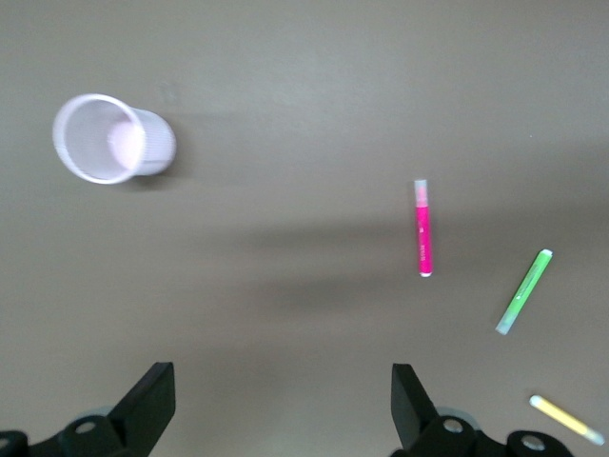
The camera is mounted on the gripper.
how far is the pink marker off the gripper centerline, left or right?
Right: 0.164 metres.
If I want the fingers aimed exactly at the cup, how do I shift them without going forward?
Left: 0.240 metres, up: 0.149 metres.
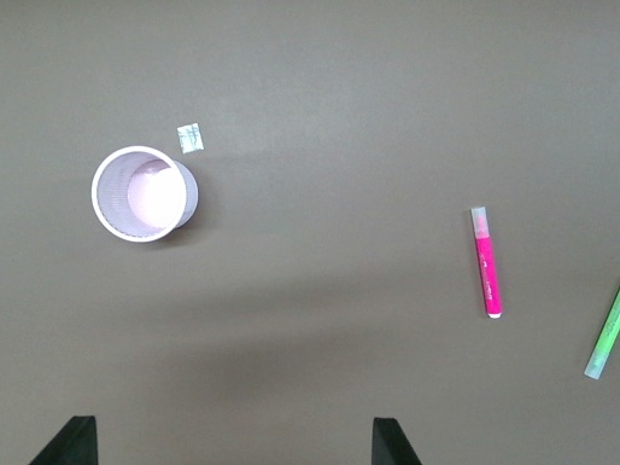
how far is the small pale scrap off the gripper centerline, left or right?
Left: 0.075 metres.
